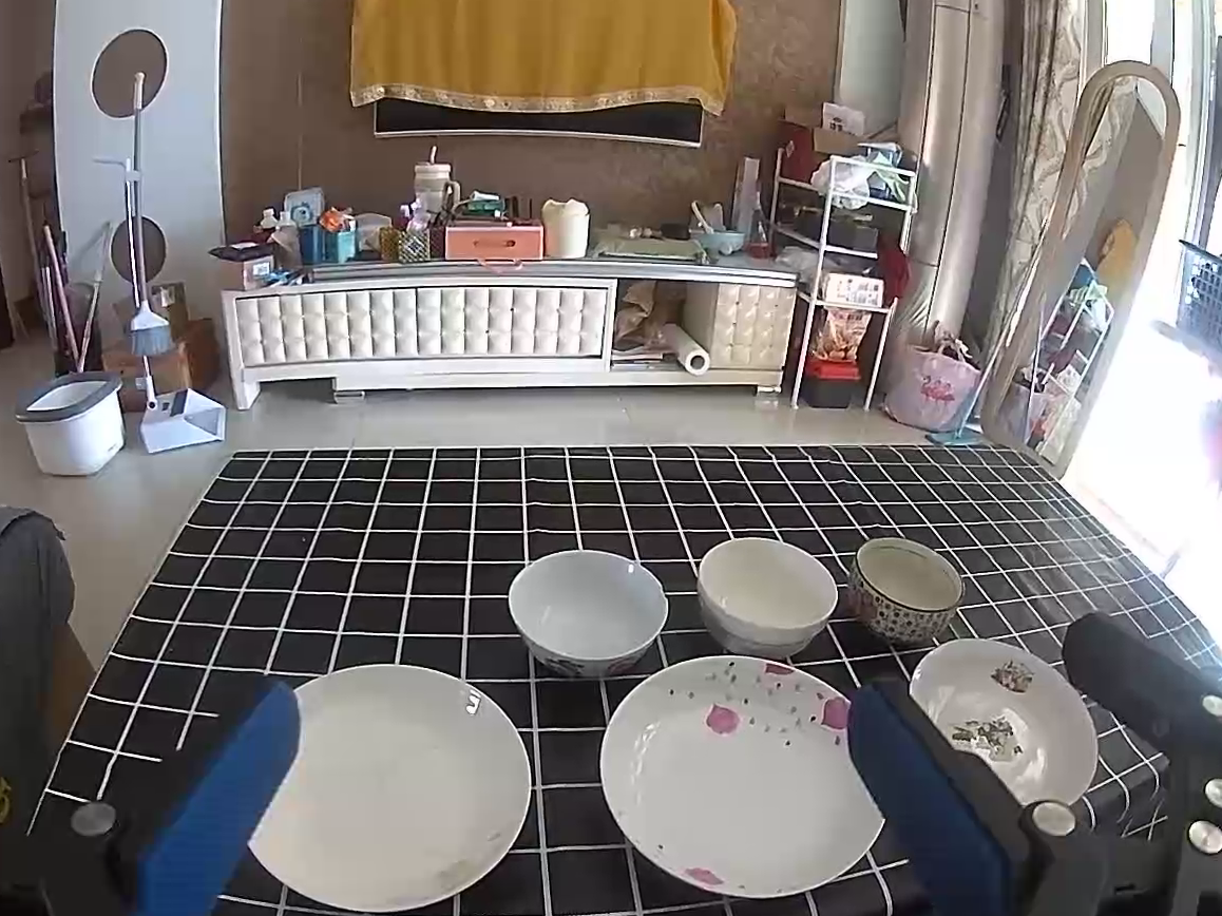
the white bowl located at x=586, y=611 real width (centimeters) = 10.8
larger camera distance the white tub located at x=75, y=425 or the small patterned bowl located at x=902, y=588 = white tub
